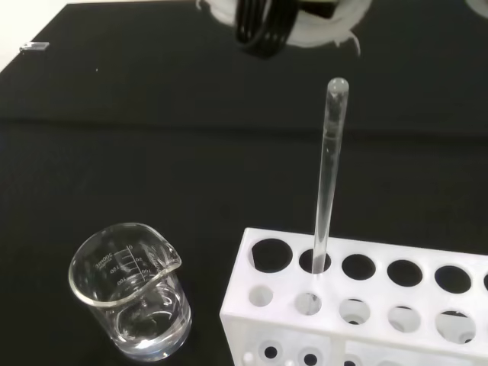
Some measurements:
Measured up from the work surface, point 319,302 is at 3 in.
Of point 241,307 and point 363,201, point 241,307 is higher.
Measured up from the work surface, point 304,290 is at 3 in.
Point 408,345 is 3 in above the work surface.
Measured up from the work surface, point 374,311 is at 3 in.
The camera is 14 in above the work surface.
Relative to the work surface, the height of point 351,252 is 3 in.
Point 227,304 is 3 in above the work surface.
